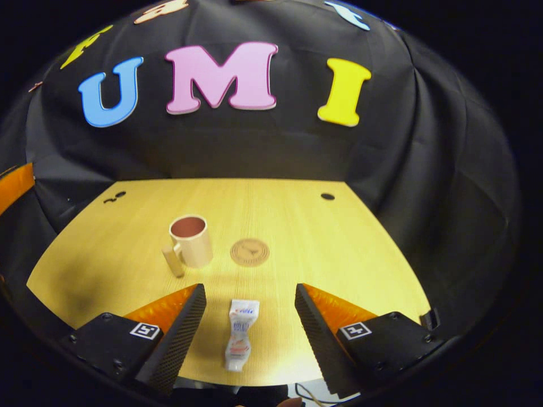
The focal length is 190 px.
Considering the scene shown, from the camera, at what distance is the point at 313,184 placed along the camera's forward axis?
74.0 cm

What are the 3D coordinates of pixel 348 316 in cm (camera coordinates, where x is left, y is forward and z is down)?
(-4.8, 8.0, 7.4)

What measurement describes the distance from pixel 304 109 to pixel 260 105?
0.151 metres

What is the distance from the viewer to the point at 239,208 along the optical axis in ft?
1.838

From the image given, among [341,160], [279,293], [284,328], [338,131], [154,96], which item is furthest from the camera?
[341,160]

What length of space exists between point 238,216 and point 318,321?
464 mm

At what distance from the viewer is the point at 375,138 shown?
618mm

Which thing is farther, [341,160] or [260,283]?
[341,160]

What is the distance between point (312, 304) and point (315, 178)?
69.5cm

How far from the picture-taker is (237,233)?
1.538 feet

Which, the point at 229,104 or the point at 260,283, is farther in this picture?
the point at 229,104

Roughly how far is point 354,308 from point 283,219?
0.448m

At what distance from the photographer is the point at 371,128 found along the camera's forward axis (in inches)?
23.25

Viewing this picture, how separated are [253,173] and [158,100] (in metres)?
0.493

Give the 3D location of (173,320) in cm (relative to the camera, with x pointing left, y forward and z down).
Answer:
(5.2, 7.0, 7.5)

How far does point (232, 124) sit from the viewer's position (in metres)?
0.557

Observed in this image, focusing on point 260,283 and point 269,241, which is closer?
point 260,283

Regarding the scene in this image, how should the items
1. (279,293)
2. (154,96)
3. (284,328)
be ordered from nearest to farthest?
(284,328), (279,293), (154,96)

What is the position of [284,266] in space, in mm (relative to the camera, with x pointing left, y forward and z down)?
(-33, 387, 161)

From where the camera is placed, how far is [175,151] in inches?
23.70

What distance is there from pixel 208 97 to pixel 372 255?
0.729 m

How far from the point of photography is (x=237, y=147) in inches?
24.54

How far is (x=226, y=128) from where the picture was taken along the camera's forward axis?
564 millimetres
